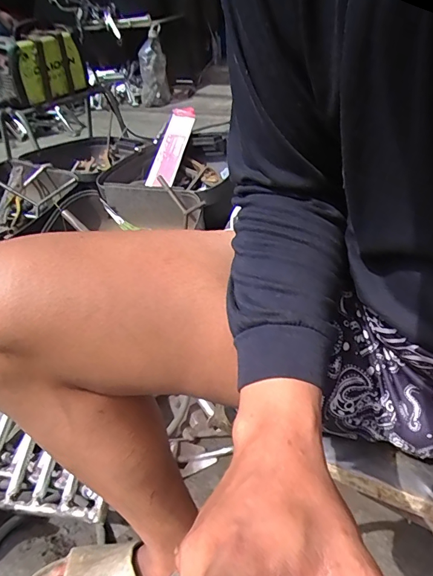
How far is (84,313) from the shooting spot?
1.018ft

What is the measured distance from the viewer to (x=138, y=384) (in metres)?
0.351

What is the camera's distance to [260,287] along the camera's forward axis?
322mm

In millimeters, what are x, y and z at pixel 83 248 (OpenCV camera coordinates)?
(-108, -32, 337)

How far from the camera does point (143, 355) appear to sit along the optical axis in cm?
33.6

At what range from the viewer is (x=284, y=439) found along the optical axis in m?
0.243

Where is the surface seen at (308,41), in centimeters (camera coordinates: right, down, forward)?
(5.3, -14.3, 24.2)

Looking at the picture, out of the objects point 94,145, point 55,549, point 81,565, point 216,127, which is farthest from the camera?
point 216,127

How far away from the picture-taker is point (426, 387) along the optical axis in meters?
0.370

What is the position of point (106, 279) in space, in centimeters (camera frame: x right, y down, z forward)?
(-8.5, -0.6, 32.3)

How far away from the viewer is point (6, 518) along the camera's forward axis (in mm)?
667

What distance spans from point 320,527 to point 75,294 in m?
0.218

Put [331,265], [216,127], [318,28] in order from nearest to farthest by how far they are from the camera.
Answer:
[318,28] < [331,265] < [216,127]

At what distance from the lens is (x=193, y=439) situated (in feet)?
2.668

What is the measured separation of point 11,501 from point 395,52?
2.562 feet

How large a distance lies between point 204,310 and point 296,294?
0.083 metres

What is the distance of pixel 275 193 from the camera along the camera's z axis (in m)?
0.351

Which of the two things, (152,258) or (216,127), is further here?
(216,127)

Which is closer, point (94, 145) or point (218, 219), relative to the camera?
point (218, 219)

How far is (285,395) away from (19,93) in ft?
5.139

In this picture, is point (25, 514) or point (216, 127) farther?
point (216, 127)

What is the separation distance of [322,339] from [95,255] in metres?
0.185

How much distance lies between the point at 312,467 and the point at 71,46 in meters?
1.683
